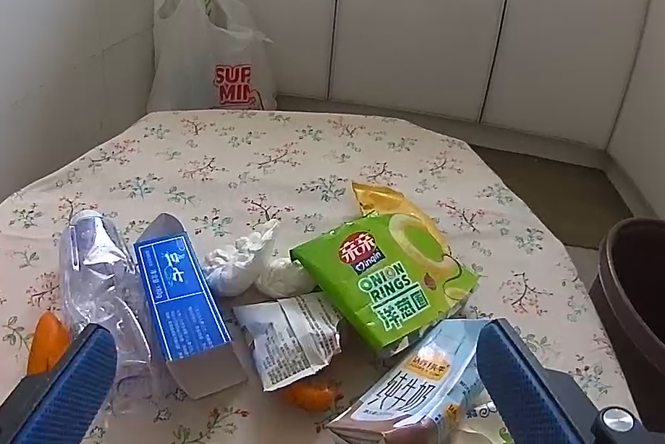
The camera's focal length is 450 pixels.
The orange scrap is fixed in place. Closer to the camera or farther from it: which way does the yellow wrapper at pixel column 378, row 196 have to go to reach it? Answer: closer
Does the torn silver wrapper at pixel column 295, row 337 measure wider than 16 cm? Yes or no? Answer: no
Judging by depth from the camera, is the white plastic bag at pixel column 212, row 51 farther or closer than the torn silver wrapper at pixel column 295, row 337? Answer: farther
